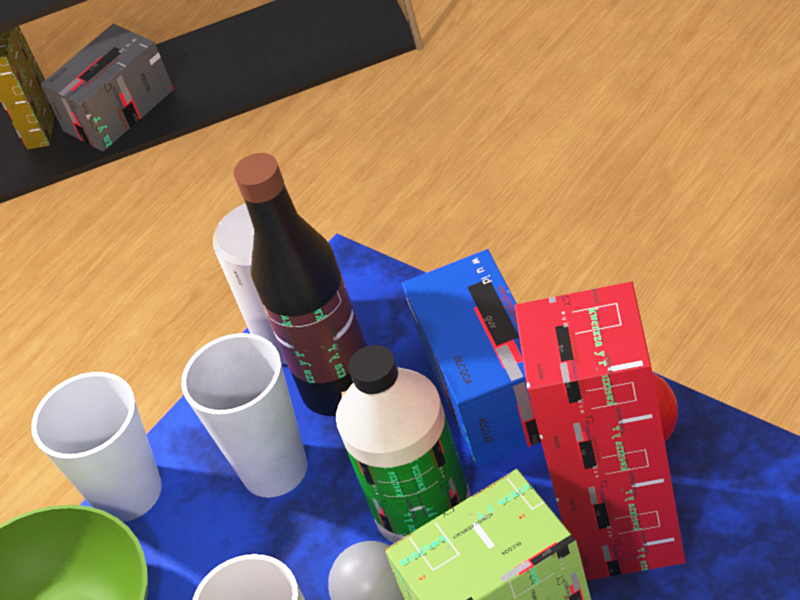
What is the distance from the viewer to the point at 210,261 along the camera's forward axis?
2309mm

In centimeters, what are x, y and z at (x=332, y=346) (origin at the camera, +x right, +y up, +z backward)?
(-4.8, -3.3, -124.6)

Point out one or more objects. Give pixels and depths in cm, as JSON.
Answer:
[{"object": "box", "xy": [601, 428], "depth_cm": 104.0}, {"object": "cup", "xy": [253, 426], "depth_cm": 119.1}]

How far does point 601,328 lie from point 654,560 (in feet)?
0.663

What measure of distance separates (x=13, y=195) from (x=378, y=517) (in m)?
1.417

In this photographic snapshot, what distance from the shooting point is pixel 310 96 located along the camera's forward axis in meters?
2.488

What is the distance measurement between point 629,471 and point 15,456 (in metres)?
1.248

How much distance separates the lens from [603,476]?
107.6cm

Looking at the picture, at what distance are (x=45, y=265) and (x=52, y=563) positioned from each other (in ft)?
3.843

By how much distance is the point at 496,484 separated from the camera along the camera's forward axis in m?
1.022

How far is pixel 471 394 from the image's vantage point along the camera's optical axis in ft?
3.900

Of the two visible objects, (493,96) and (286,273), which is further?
(493,96)

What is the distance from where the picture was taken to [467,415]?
3.930 ft

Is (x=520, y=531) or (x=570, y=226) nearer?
(x=520, y=531)

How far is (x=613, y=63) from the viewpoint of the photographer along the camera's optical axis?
7.860ft

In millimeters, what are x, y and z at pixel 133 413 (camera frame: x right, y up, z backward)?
(-186, -79, -1218)

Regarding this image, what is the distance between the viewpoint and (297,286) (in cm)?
119.7

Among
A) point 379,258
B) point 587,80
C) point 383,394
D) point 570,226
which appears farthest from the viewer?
point 587,80
